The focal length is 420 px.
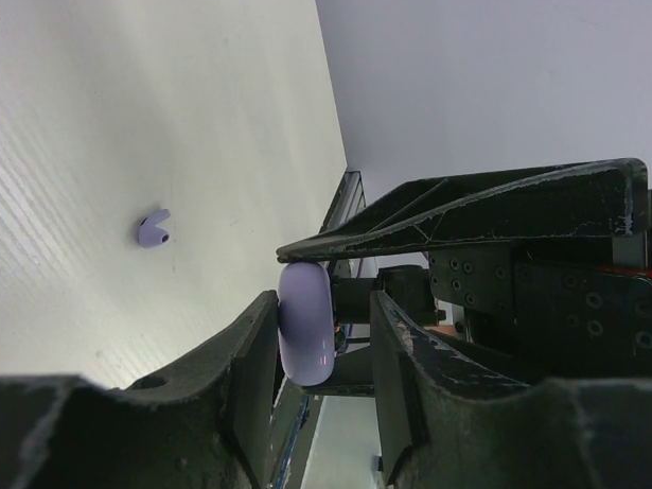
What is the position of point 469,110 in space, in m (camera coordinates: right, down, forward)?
(0.237, -0.221, 0.679)

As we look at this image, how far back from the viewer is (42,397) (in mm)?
33

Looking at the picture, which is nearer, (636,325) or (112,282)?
(636,325)

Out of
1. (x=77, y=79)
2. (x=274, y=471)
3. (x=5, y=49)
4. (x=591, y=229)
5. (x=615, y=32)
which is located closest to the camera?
(x=591, y=229)

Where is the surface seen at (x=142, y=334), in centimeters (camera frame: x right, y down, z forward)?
(-10.4, 5.1, 23.5)

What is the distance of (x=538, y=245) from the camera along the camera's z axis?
6.40 inches

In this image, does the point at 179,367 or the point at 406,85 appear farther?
the point at 406,85

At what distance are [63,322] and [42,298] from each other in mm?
15

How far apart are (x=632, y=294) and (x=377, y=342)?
8.3 cm

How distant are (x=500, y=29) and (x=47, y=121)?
0.622 m

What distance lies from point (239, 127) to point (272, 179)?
0.254ft

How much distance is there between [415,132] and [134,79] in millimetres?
562

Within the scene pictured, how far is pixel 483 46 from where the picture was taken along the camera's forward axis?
2.025ft

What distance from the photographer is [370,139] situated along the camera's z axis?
746 mm

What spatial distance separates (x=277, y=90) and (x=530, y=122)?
1.484 feet

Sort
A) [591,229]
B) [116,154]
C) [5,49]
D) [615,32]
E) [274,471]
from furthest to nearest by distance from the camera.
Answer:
1. [615,32]
2. [274,471]
3. [116,154]
4. [5,49]
5. [591,229]

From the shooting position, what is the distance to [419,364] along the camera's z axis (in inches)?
3.19

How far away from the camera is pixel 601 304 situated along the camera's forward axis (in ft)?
0.444

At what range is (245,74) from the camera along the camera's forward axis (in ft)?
1.205

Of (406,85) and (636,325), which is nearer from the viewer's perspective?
(636,325)

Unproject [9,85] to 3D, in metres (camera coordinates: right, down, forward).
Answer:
(-0.129, -0.065, 0.168)

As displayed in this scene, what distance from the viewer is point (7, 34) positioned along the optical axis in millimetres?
168

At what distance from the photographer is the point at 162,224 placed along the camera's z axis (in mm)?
256
